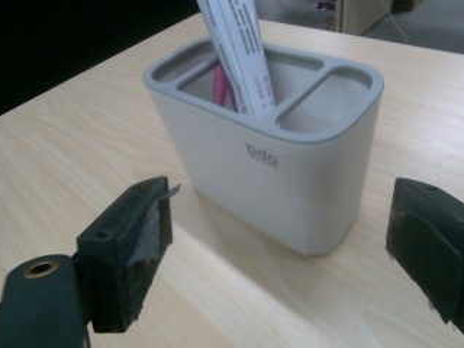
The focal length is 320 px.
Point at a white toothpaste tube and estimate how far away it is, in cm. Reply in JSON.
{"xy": [231, 15], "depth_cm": 19.4}
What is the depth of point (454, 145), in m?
0.282
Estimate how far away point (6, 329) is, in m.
0.047
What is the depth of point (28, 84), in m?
0.519
